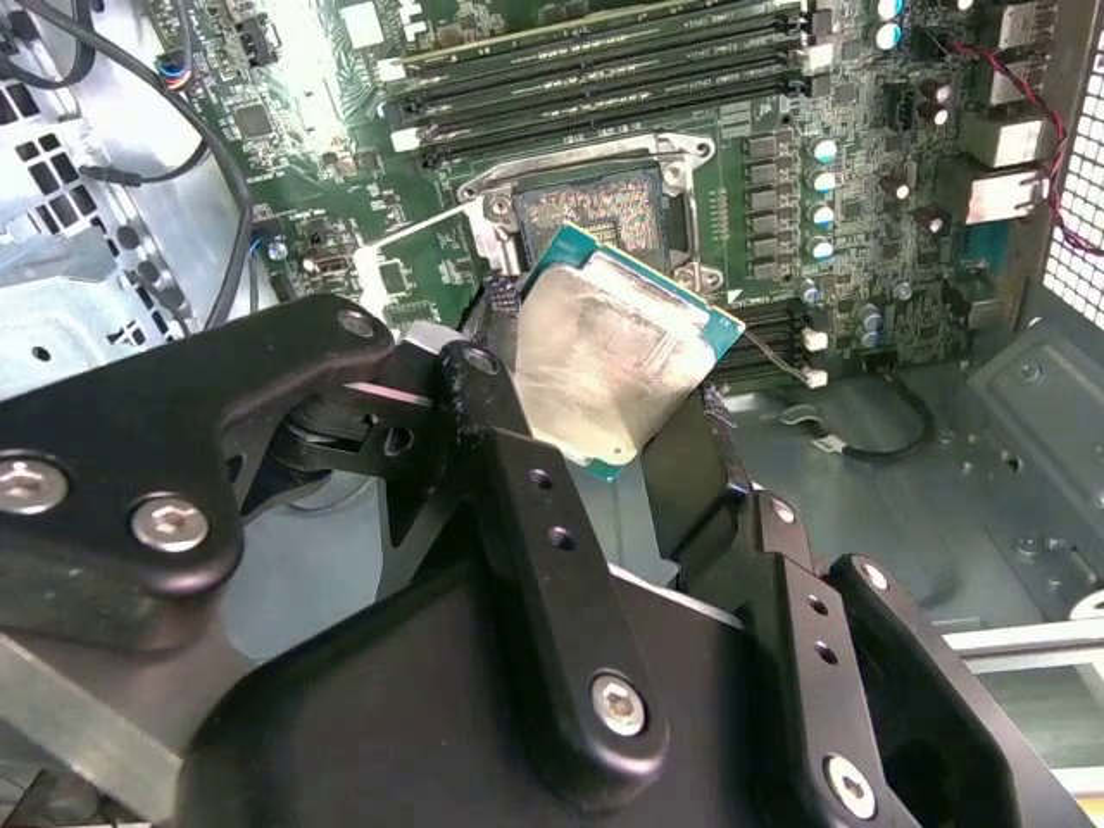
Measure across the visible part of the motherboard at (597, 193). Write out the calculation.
Actual size ≈ 30.1 cm
Edge pixels: (254, 193), (1046, 193)
Apparent size = 1046 - 254 = 792 px
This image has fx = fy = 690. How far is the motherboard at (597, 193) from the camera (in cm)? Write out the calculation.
Depth = focal length * actual size / apparent size = 690 * 30.1 / 792 = 26.2 cm
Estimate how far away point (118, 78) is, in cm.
26.7
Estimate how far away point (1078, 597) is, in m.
0.199
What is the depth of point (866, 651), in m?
0.103
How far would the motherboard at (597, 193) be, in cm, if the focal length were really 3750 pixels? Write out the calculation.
Depth = focal length * actual size / apparent size = 3750 * 30.1 / 792 = 142.5 cm
